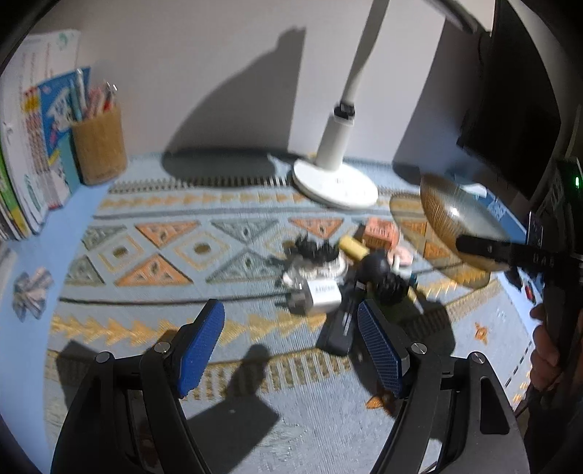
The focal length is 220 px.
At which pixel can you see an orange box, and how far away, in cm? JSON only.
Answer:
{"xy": [380, 233], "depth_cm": 27.0}

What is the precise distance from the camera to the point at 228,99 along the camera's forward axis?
317 millimetres

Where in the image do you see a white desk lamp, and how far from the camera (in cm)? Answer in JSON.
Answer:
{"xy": [335, 179], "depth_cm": 36.8}

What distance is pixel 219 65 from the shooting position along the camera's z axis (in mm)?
267

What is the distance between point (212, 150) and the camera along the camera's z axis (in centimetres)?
38.0

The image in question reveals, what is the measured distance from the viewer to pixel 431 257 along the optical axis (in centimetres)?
30.3

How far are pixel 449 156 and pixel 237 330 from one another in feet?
2.30

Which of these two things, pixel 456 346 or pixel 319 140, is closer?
pixel 456 346

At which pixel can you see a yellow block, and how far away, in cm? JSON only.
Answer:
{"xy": [353, 247], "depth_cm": 26.2}

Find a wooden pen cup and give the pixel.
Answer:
(98, 145)

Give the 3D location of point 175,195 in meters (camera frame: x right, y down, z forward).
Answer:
(-0.159, -0.068, 0.282)

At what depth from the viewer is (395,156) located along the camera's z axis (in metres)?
0.48

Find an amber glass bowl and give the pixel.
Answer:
[459, 219]

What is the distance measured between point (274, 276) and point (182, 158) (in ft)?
0.95

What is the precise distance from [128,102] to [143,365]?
1.367ft

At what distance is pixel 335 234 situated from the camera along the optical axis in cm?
29.0

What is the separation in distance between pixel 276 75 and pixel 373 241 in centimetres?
31.3

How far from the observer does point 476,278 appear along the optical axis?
295 mm

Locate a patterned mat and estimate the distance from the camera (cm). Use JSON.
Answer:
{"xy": [182, 255], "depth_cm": 21.7}

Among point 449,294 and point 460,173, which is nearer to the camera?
point 449,294

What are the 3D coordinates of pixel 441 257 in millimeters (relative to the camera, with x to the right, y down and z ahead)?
(252, 23, 310)

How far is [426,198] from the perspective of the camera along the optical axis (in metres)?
0.32

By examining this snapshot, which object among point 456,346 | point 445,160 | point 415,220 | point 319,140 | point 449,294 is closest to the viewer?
point 456,346
